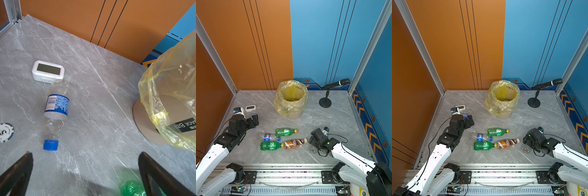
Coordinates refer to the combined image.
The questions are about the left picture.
Query: In the wrist view, how should the gripper be shifted to sit in line with the white rectangular digital timer seen at (48, 71)? (Unit: mm) Leave out the unit. Count right and down as positive.
Result: -108, -2
